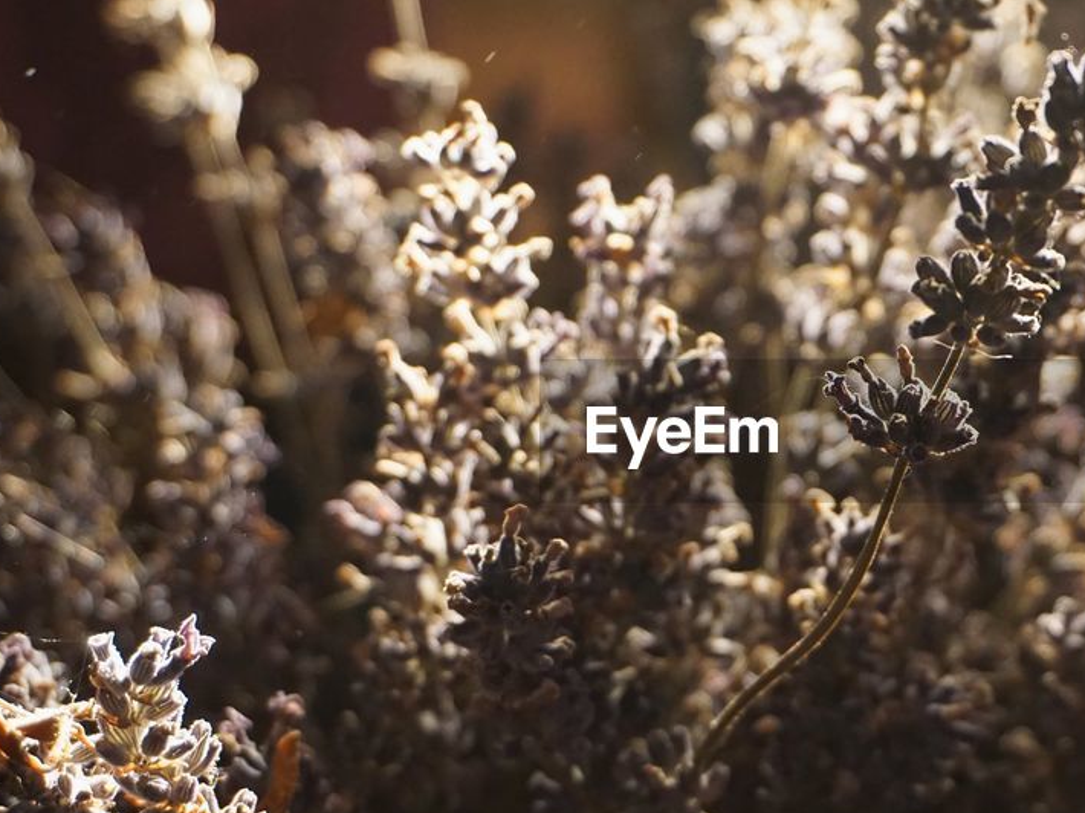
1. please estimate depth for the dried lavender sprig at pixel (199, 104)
32.5 cm
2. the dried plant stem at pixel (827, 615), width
0.2 cm
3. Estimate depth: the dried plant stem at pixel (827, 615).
24.5 cm
